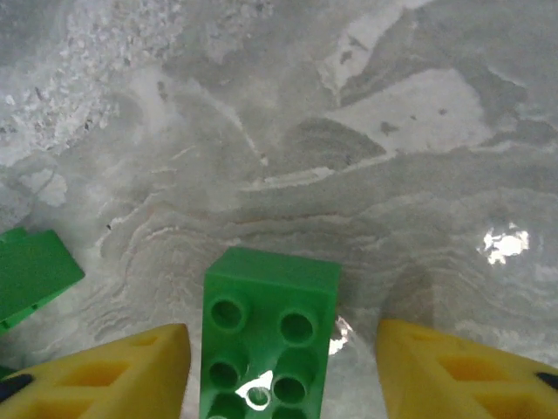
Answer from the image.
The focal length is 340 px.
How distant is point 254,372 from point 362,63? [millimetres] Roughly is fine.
around 80mm

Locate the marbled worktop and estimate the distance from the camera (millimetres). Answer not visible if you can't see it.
350,131, 86mm

